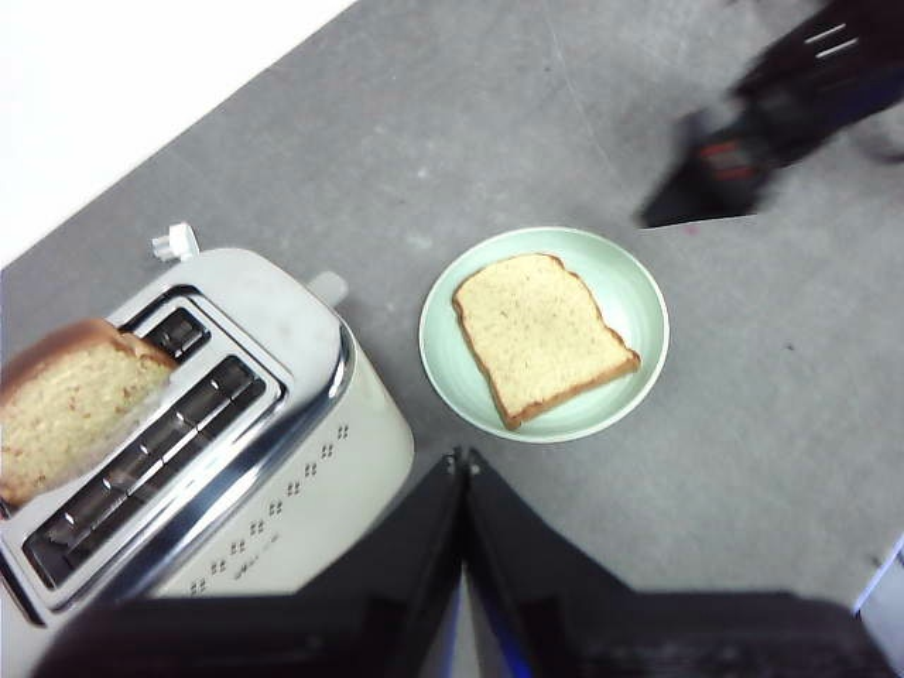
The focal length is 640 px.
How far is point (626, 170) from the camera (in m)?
0.609
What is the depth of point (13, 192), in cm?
63.4
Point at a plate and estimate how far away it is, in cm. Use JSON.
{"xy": [623, 286], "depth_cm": 52.4}
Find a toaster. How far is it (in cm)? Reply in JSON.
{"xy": [271, 451], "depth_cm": 33.2}
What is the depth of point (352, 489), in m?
0.414
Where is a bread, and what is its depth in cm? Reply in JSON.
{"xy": [541, 342], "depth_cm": 50.7}
